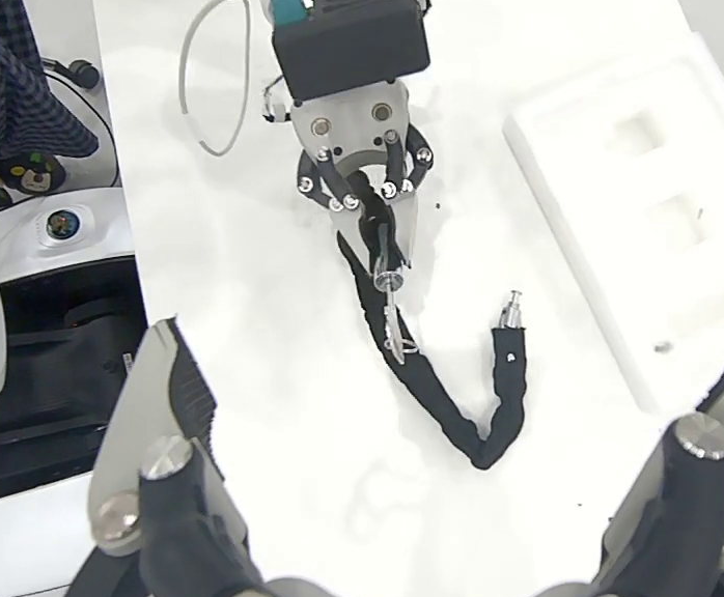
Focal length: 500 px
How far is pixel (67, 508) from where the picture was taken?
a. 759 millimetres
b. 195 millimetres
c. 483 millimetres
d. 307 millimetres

a. 759 millimetres

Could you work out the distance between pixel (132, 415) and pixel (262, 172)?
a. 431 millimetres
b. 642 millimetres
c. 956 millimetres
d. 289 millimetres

a. 431 millimetres

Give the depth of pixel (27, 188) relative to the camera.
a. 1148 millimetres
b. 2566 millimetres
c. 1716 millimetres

a. 1148 millimetres

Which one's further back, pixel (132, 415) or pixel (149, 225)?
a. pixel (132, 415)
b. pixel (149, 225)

b. pixel (149, 225)

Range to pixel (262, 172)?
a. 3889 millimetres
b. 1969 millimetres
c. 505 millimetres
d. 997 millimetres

c. 505 millimetres

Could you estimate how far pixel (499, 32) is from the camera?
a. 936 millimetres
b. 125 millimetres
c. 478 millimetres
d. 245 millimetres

c. 478 millimetres

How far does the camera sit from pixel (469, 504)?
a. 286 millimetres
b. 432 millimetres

b. 432 millimetres

